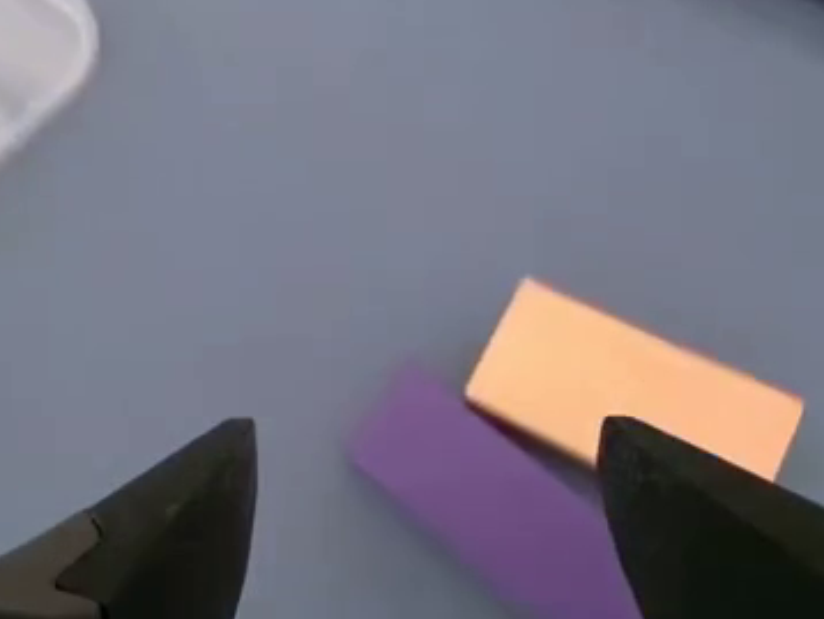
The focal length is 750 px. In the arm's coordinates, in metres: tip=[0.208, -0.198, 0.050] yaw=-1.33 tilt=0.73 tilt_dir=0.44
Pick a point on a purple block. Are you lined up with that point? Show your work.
Purple block: pixel (516, 523)
Going straight down, the gripper lands at: (446, 493)
Error right in the picture ≈ 0.015 m
Error up in the picture ≈ -0.007 m
Picture right, in the arm's axes = (cos(yaw), sin(yaw)) = (cos(-1.33), sin(-1.33)) = (0.238, -0.971)
Picture up, in the arm's axes = (-sin(yaw), cos(yaw)) = (0.971, 0.238)
Move = error right * picture right + error up * picture up = 0.015 * (0.238, -0.971) + (-0.007) * (0.971, 0.238) = (-0.003, -0.016) m
Target = tip + move = (0.208, -0.198) + (-0.003, -0.016) = (0.205, -0.214) m
Length of the move = sqrt((-0.003)^2 + (-0.016)^2) = 0.016 m
Lined up (within 0.02 m)? 0.016 < 0.02, so yes
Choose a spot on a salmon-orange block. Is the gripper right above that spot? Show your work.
Salmon-orange block: pixel (576, 369)
Going straight down, the gripper lands at: (446, 493)
Error right in the picture ≈ 0.029 m
Error up in the picture ≈ 0.024 m
Picture right, in the arm's axes = (cos(yaw), sin(yaw)) = (cos(-1.33), sin(-1.33)) = (0.238, -0.971)
Picture up, in the arm's axes = (-sin(yaw), cos(yaw)) = (0.971, 0.238)
Move = error right * picture right + error up * picture up = 0.029 * (0.238, -0.971) + 0.024 * (0.971, 0.238) = (0.030, -0.022) m
Target = tip + move = (0.208, -0.198) + (0.030, -0.022) = (0.238, -0.220) m
Length of the move = sqrt(0.030^2 + (-0.022)^2) = 0.037 m
Lined up (within 0.02 m)? 0.037 >= 0.02, so no
